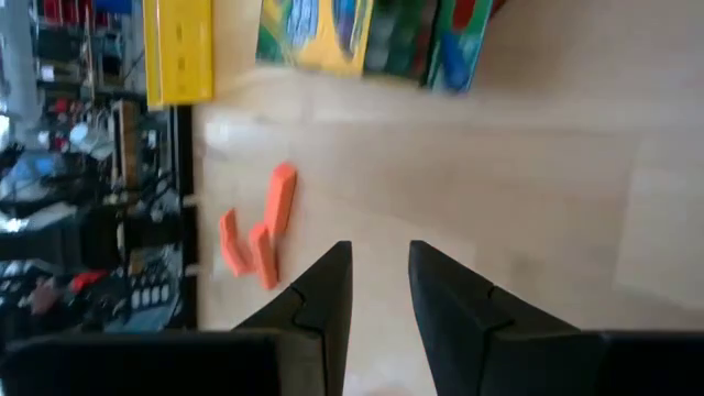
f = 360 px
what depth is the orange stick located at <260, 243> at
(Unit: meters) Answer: 0.293 m
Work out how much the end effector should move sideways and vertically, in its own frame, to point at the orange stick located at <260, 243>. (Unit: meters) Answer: left: 0.085 m, then down: 0.084 m
